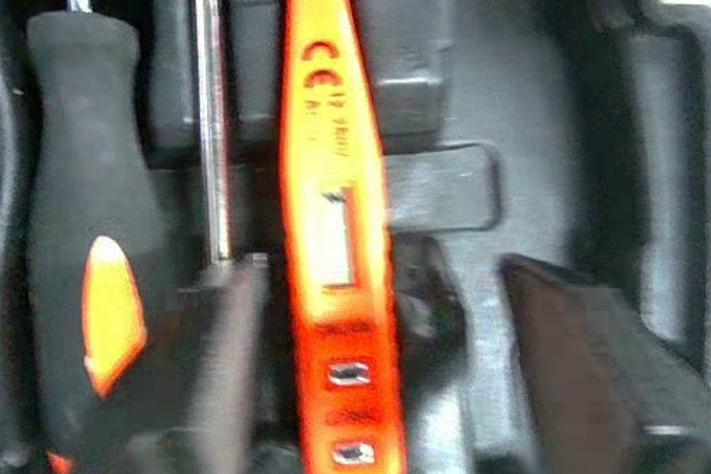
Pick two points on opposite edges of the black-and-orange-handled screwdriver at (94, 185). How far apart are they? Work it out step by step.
Actual span ~ 2.1 cm
Edge pixels: (36, 189), (150, 182)
Span in pixels = sqrt((150 - 36)**2 + (189 - 182)**2) = 114 px
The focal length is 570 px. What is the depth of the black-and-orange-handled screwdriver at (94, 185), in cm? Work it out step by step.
Distance = focal length * actual span / span in pixels = 570 * 2.1 / 114 = 10.5 cm
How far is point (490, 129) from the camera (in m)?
0.139
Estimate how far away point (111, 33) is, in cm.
10.9
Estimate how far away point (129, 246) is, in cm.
10.5
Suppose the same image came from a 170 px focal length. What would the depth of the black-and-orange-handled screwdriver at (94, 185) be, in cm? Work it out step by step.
Distance = focal length * actual span / span in pixels = 170 * 2.1 / 114 = 3.1 cm
